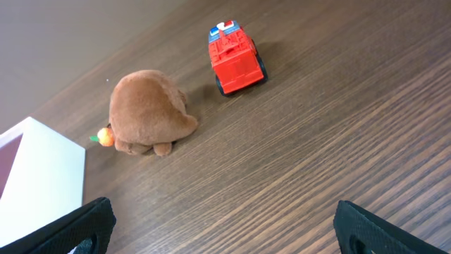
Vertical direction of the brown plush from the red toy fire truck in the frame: down
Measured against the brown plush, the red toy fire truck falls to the right in the image.
